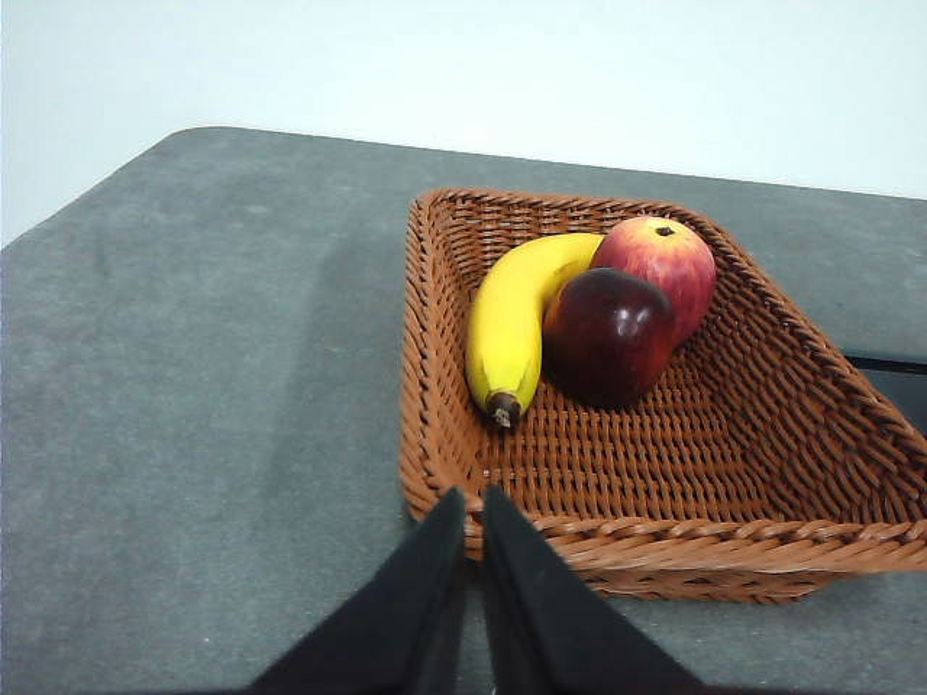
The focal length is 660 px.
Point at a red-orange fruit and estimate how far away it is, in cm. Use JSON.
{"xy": [661, 259], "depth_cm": 33.9}
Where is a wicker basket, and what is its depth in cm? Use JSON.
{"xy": [681, 543], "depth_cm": 19.7}
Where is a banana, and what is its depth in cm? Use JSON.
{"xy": [516, 320], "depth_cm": 31.5}
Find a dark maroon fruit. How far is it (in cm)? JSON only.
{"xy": [609, 332], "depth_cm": 30.2}
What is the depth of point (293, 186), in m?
0.574
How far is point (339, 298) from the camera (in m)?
0.418
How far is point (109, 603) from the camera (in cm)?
22.8
